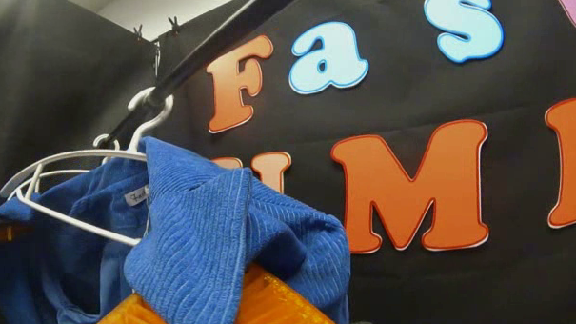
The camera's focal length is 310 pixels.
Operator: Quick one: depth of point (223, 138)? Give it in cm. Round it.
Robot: It's roughly 96 centimetres from the lens.
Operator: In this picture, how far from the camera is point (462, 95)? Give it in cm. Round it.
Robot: The depth is 60 centimetres.
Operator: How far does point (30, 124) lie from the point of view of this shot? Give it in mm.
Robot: Its depth is about 688 millimetres.
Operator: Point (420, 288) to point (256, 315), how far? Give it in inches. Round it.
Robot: The distance is about 25 inches.
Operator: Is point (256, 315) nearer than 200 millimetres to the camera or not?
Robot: yes
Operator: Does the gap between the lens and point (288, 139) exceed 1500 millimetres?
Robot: no
